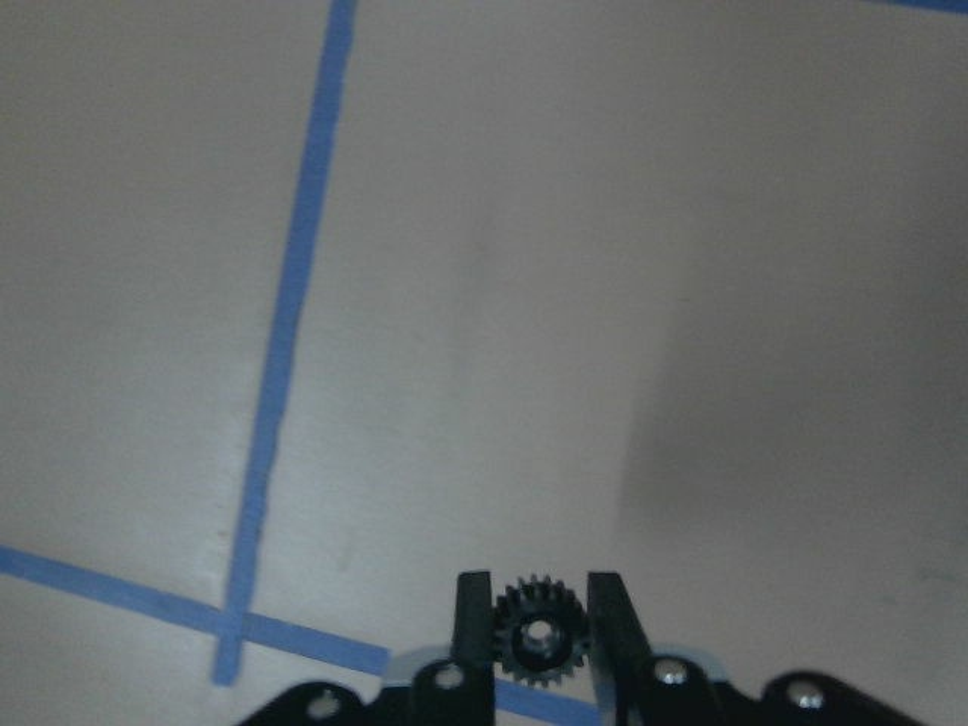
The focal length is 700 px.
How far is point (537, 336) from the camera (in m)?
0.225
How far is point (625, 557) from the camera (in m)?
0.222
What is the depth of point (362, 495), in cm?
23.4
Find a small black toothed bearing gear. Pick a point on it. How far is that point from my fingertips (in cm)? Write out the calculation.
Where the fingertips would meet: at (538, 616), depth ≈ 16.0 cm
Small black toothed bearing gear: at (539, 616), depth ≈ 15.7 cm
Forward = object depth − fingertip depth = 15.7 − 16.0 = -0.3 cm
Right of the fingertips ≈ 0.0 cm
Down from the fingertips ≈ -0.1 cm
Distance = √(forward² + right² + down²) = √((-0.3)² + 0.0² + (-0.1)²) = 0.3 cm
